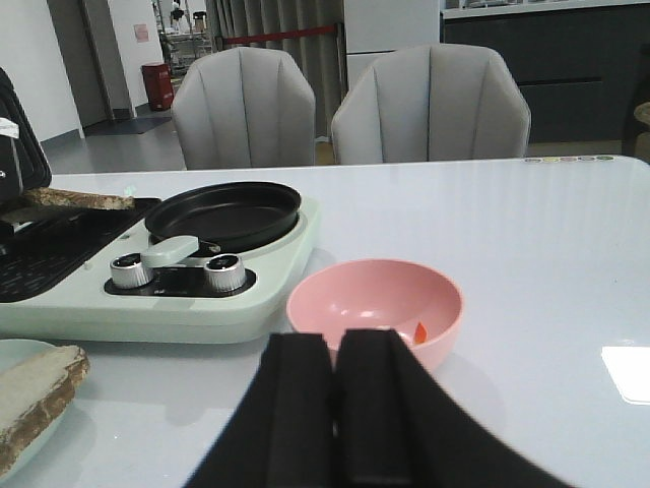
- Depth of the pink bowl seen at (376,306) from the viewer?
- Approx. 43.0 cm.
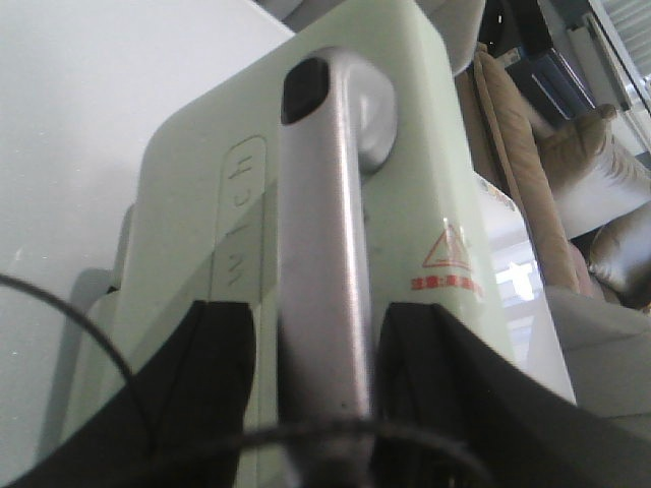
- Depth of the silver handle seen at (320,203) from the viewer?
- Approx. 10.7 cm.
